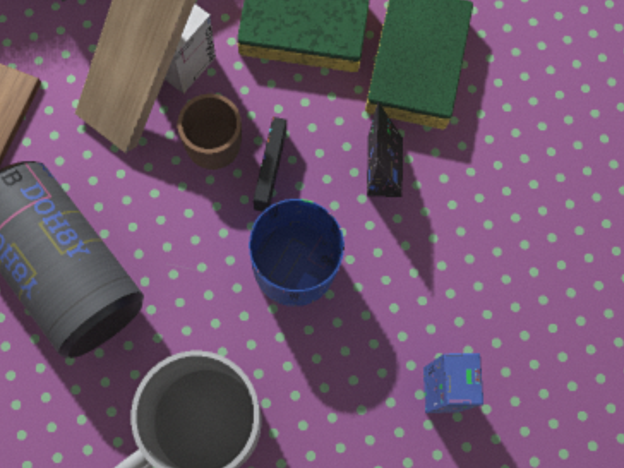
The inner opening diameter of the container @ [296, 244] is 2.3 inches.
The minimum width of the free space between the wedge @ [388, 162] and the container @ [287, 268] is 1.7 inches.
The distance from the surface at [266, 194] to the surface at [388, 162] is 3.4 inches.
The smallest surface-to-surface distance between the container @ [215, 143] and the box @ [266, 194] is 0.7 inches.
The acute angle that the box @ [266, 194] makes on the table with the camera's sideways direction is 78 deg.
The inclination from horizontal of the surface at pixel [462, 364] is 1 deg.
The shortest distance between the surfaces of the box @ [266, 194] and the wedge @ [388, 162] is 2.3 inches.
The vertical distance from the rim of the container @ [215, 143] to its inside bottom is 1.3 inches.
